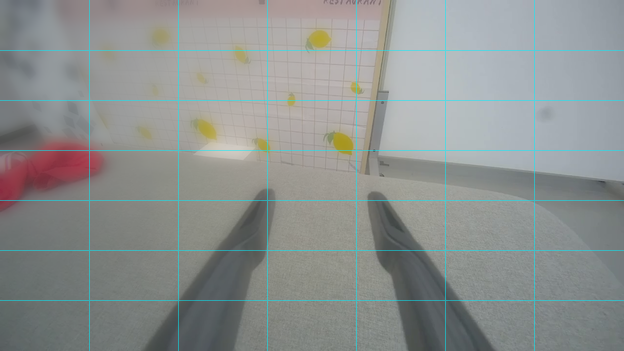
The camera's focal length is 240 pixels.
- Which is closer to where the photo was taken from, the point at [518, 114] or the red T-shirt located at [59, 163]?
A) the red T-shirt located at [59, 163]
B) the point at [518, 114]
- A
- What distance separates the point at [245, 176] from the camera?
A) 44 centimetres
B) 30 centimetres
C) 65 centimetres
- A
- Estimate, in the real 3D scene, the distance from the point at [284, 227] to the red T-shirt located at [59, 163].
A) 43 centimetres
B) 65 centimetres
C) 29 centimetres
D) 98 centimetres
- A
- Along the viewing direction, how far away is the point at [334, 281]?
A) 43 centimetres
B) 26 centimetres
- B
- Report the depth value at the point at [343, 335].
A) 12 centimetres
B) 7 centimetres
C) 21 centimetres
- C
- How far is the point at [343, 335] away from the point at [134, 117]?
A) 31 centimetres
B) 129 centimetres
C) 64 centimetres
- B
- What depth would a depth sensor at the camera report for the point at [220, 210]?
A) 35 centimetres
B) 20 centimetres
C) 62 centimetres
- A
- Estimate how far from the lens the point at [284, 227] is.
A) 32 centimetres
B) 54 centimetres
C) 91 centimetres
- A
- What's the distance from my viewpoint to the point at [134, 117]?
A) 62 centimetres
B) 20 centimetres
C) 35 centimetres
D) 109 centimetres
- D
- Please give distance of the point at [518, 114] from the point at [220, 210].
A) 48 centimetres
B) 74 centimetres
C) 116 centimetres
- C
